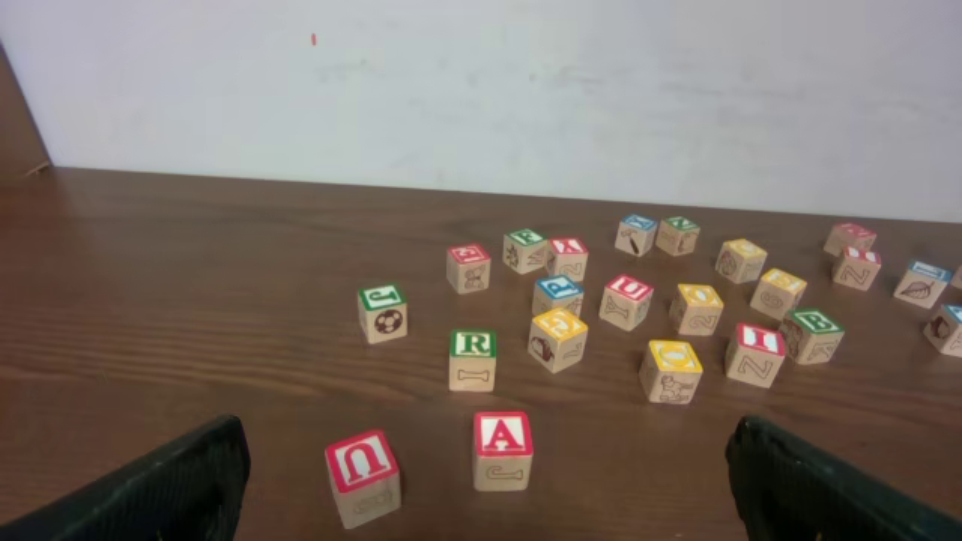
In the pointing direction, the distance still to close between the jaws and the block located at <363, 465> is 104 mm.
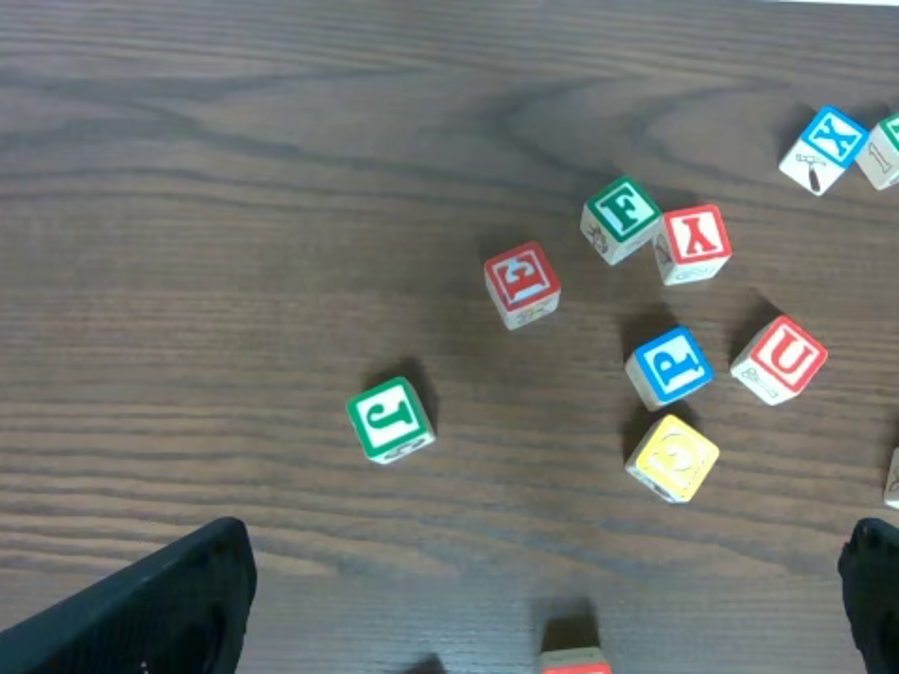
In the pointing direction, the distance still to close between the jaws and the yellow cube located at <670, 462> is 158 mm.
